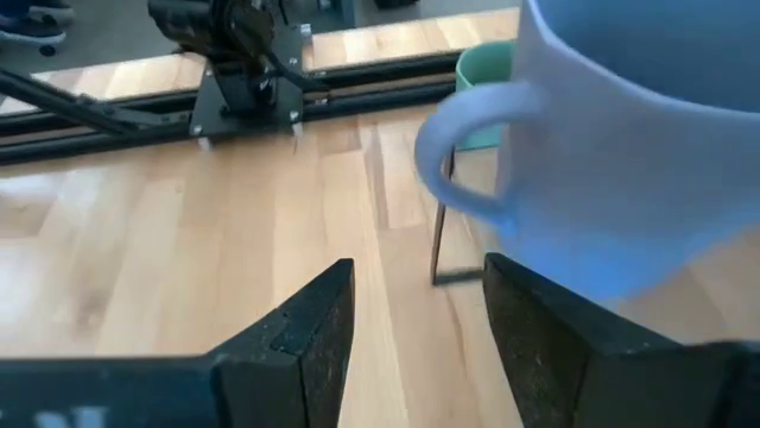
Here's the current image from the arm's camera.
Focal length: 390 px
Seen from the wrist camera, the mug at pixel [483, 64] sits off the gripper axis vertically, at 0.059 meters up.
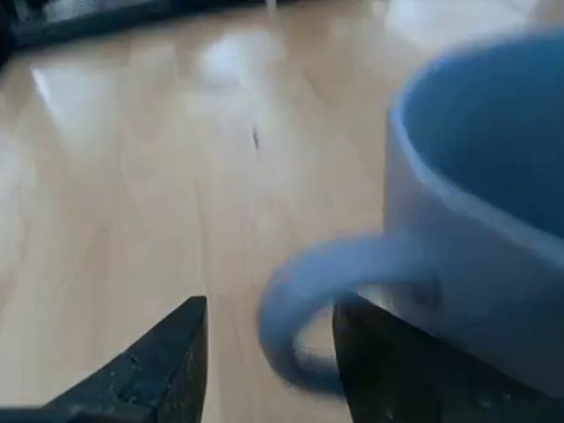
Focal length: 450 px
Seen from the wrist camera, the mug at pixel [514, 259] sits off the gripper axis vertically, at 0.031 meters up.
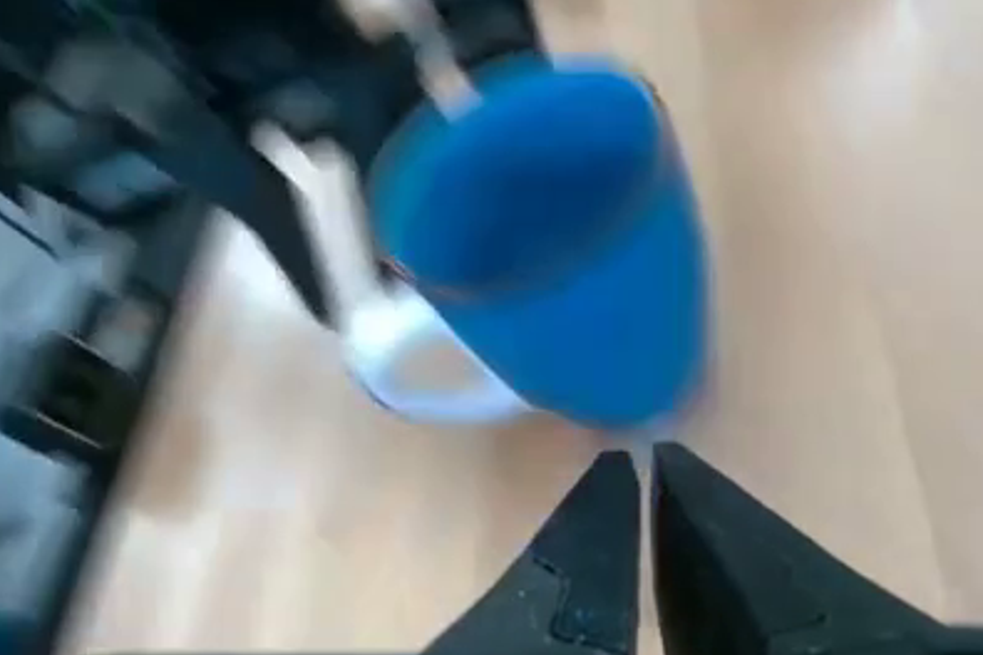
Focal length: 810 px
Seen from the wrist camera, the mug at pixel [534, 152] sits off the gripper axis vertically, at 0.031 meters up.
